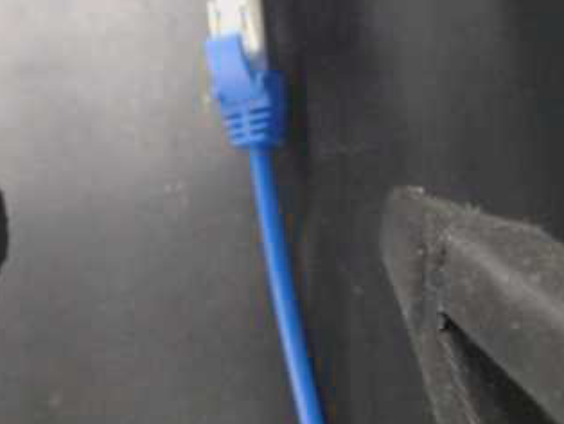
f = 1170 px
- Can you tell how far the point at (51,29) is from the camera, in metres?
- approx. 0.252 metres
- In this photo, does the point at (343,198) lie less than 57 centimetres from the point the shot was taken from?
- yes
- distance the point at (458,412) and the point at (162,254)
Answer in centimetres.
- approx. 10.5 centimetres
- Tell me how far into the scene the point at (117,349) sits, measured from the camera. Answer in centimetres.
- approx. 23.2 centimetres
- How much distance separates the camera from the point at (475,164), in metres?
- approx. 0.235 metres
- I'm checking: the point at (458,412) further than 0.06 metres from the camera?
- yes
